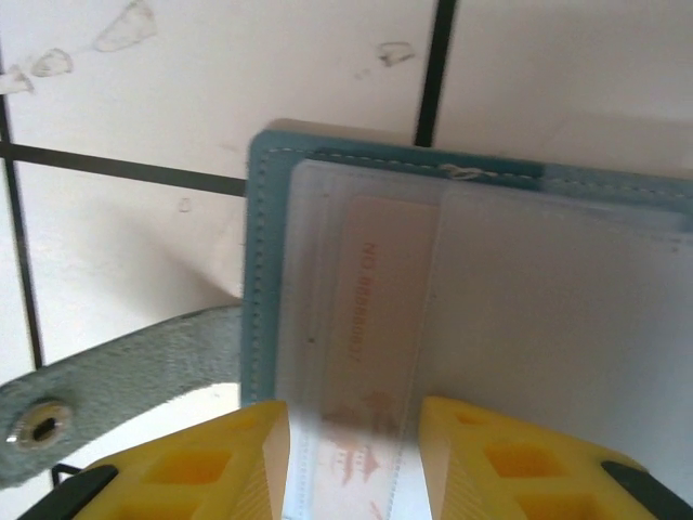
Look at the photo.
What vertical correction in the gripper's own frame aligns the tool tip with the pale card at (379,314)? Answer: The gripper should go 0.024 m up.
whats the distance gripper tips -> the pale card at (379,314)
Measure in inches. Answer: 1 inch.
